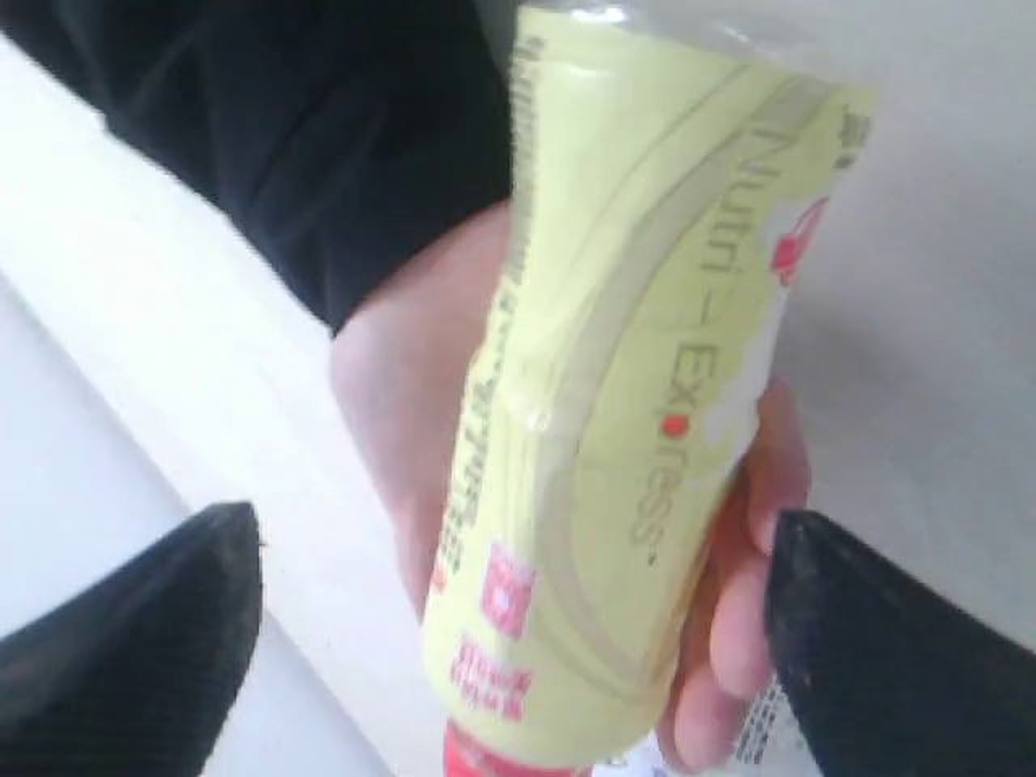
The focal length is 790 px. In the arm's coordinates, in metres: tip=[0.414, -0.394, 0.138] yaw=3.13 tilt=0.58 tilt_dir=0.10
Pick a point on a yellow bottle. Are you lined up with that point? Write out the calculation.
Yellow bottle: pixel (630, 421)
Spot straight below the gripper: (615, 473)
Error right in the image ~ 0.002 m
Error up in the image ~ 0.011 m
Image right, in the arm's axes = (cos(yaw), sin(yaw)) = (cos(3.13), sin(3.13)) = (-1.000, 0.012)
Image up, in the arm's axes = (-sin(yaw), cos(yaw)) = (-0.012, -1.000)
Move = error right * image right + error up * image up = 0.002 * (-1.000, 0.012) + 0.011 * (-0.012, -1.000) = (-0.002, -0.011) m
Target = tip + move = (0.414, -0.394) + (-0.002, -0.011) = (0.412, -0.405) m
Distance to move = sqrt((-0.002)**2 + (-0.011)**2) = 0.011 m
Lined up (within 0.02 m)? 0.011 < 0.02, so yes
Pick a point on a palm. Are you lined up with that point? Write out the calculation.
Palm: pixel (405, 407)
Spot straight below the gripper: (615, 473)
Error right in the image ~ -0.072 m
Error up in the image ~ -0.019 m (as if seen from straight overhead; perspective puts the point's pixel above the landing spot)
Image right, in the arm's axes = (cos(yaw), sin(yaw)) = (cos(3.13), sin(3.13)) = (-1.000, 0.012)
Image up, in the arm's axes = (-sin(yaw), cos(yaw)) = (-0.012, -1.000)
Move = error right * image right + error up * image up = -0.072 * (-1.000, 0.012) + (-0.019) * (-0.012, -1.000) = (0.072, 0.018) m
Target = tip + move = (0.414, -0.394) + (0.072, 0.018) = (0.486, -0.376) m
Distance to move = sqrt(0.072**2 + 0.018**2) = 0.074 m
Lined up (within 0.02 m)? 0.074 >= 0.02, so no
